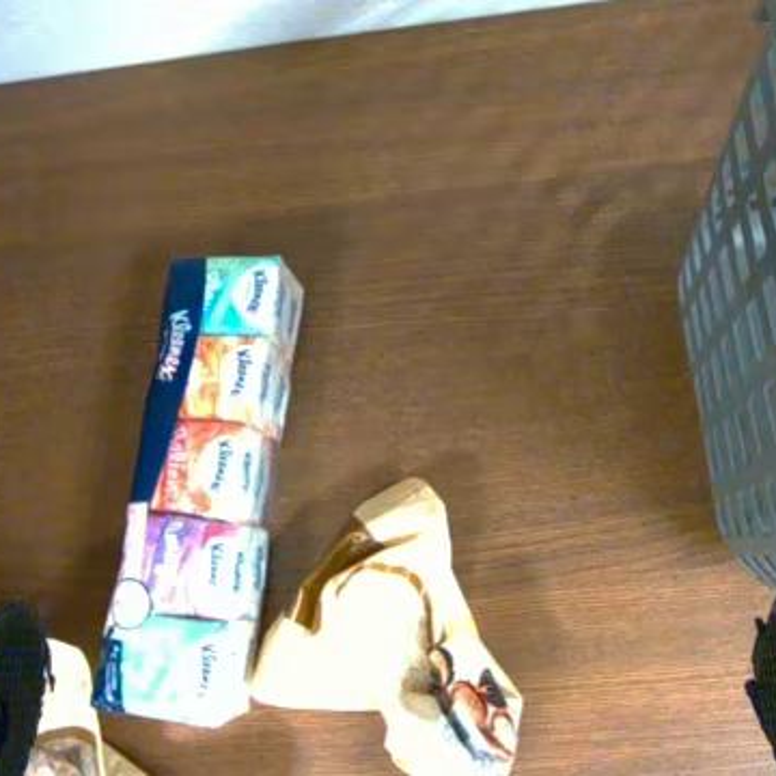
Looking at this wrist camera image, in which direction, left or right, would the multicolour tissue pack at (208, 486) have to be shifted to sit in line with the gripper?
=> right
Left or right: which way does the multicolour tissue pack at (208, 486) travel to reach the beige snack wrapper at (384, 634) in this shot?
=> right
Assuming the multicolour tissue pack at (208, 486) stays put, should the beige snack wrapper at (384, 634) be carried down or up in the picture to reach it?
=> up
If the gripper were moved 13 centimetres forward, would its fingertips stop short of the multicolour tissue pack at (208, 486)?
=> yep
